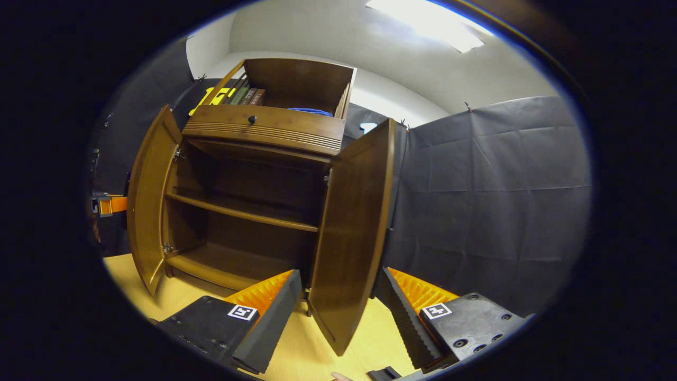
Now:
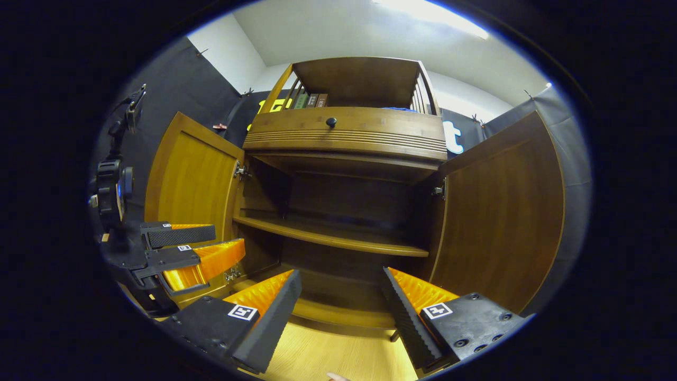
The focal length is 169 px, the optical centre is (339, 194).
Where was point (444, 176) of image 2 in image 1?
[330, 168]
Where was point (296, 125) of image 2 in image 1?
[225, 118]
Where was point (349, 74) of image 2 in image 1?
[288, 74]
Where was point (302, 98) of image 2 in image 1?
[243, 91]
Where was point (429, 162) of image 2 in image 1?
[323, 156]
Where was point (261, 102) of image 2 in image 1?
[208, 89]
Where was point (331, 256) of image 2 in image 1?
[247, 235]
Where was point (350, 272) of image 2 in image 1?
[264, 251]
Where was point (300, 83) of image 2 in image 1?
[246, 77]
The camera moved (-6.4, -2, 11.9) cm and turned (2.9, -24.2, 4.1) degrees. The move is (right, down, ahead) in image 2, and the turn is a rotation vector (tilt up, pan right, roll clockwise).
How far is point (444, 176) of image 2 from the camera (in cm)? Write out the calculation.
Same point in image 1: (330, 168)
Lens distortion: too large to triangulate
Depth by eye ≈ 32.6 cm
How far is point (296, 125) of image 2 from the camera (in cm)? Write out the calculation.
Same point in image 1: (225, 118)
Lens distortion: too large to triangulate
Depth by eye ≈ 41.3 cm
